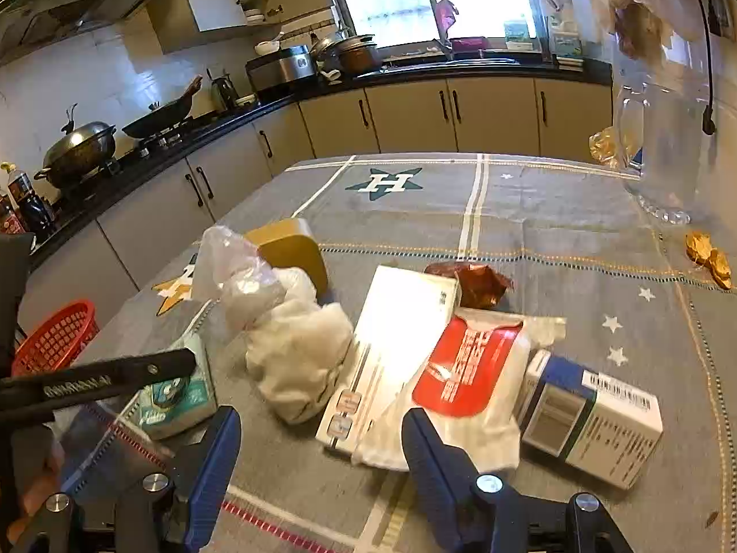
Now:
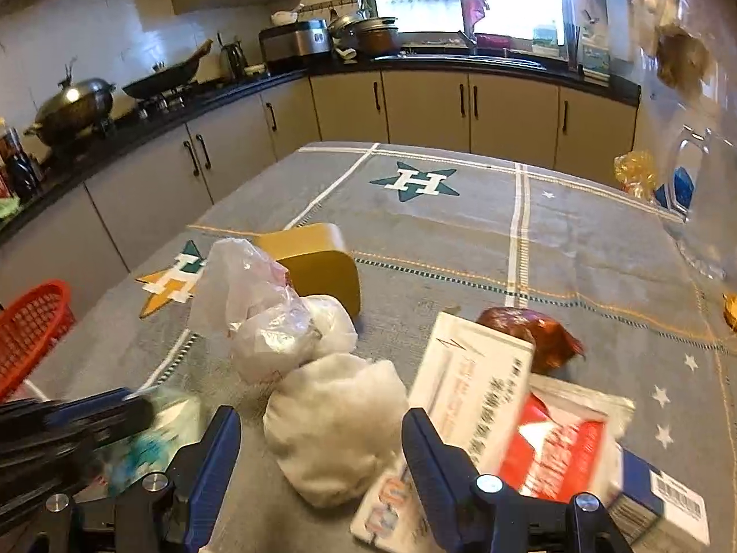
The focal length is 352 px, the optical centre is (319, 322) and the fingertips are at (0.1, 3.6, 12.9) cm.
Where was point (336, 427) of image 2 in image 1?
[294, 346]
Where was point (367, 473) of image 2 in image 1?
[324, 386]
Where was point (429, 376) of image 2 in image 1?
[371, 312]
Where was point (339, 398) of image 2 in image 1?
[296, 326]
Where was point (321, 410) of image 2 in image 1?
[282, 335]
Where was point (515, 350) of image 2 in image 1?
[442, 286]
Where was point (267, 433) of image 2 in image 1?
[248, 362]
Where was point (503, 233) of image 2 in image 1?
[459, 213]
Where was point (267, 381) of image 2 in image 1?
[247, 327]
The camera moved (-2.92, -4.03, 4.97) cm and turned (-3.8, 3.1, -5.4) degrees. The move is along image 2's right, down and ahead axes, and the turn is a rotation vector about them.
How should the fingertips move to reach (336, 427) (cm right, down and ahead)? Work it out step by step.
In image 1: (294, 346)
Lens distortion: small
Without the rotation = (294, 346) rotated by (3.8, -3.1, 5.4) degrees = (274, 319)
Shift in y = 319 − 427 = -108 px
Pixels from centre = 319 − 322 = -3 px
Depth = (focal length × move down − pixels from centre × move ahead) / shift = (352 × (-4.03) − (-3) × 4.97) / (-108) = (-1418.56 − (-14.91)) / (-108) = -1403.65 / (-108) = 13.0 cm
Right of the camera ≈ 0.6 cm
Down from the camera ≈ 4.1 cm
Offset = (right, down, depth) − fingertips = (0.6, 4.1, 13.0) − (0.1, 3.6, 12.9) = (0.5, 0.5, 0.1) cm
Would the fingertips close on that exact spot? yes
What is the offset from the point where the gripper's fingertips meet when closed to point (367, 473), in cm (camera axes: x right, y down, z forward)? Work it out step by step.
In image 1: (324, 386)
Lens distortion: too large to triangulate
Depth ≈ 13.4 cm
Right of the camera ≈ 2.0 cm
Down from the camera ≈ 6.2 cm
Offset = (right, down, depth) − fingertips = (2.0, 6.2, 13.4) − (0.1, 3.6, 12.9) = (1.9, 2.6, 0.5) cm
Would the fingertips close on that exact spot? no
